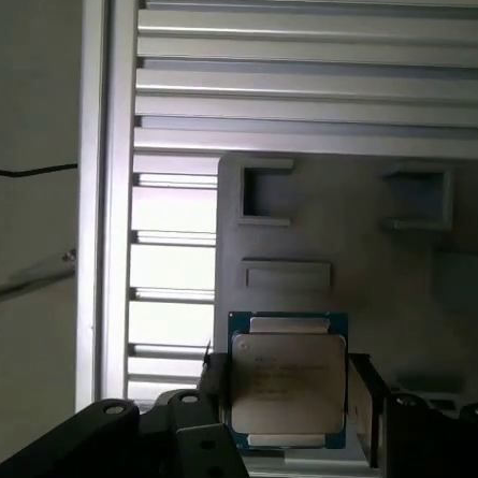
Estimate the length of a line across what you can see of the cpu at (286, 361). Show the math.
Real size: about 4.9 cm
Edges: (284, 447), (288, 314)
Apparent size = sqrt((288 - 284)^2 + (447 - 314)^2) = 133 px
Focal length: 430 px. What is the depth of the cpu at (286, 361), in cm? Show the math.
Depth = focal length * real size / apparent size = 430 * 4.9 / 133 = 15.8 cm
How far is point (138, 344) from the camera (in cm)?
29.8
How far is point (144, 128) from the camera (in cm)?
29.0
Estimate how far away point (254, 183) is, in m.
0.283
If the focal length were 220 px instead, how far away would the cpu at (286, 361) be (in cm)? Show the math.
Depth = focal length * real size / apparent size = 220 * 4.9 / 133 = 8.1 cm
